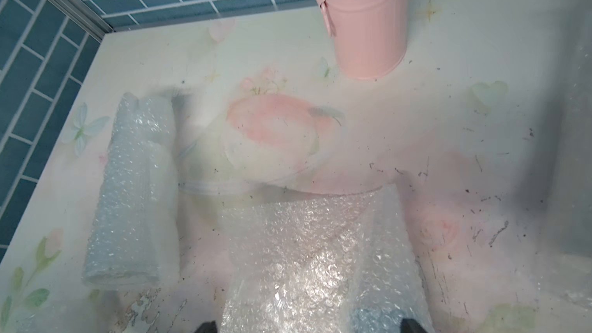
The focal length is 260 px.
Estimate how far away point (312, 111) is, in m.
0.357
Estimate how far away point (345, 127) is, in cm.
33.6
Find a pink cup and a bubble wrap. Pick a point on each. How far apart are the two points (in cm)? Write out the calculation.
Pink cup: pixel (366, 16), depth ≈ 26.4 cm
Bubble wrap: pixel (133, 245), depth ≈ 28.1 cm
Gap across the image ≈ 32.9 cm
Depth gap = 28.1 - 26.4 = 1.7 cm
Total distance = sqrt(gap across the image^2 + depth gap^2) = sqrt(32.9^2 + 1.7^2) = 32.9 cm
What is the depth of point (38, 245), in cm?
44.1
